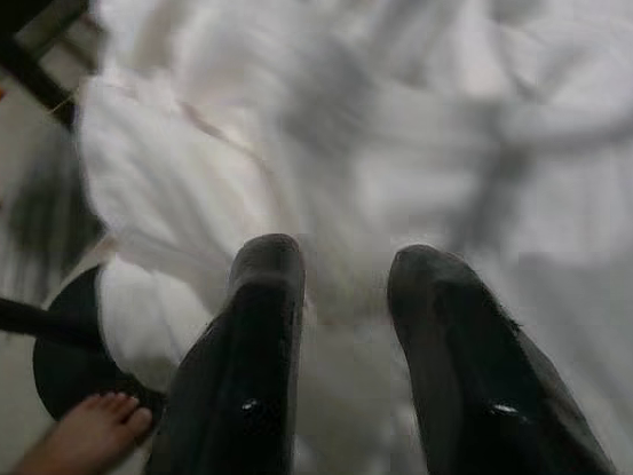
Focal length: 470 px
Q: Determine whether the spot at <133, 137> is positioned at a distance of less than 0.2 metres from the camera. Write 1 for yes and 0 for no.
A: 1
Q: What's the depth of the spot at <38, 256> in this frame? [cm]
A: Approximately 88.9 centimetres.
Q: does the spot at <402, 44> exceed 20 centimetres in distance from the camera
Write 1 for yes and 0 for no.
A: 0
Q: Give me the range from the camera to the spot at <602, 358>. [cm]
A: 15.0 centimetres or so.
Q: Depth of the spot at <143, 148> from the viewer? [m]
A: 0.170 metres or so.
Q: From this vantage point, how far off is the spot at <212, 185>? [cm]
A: Looks like 14.9 centimetres.
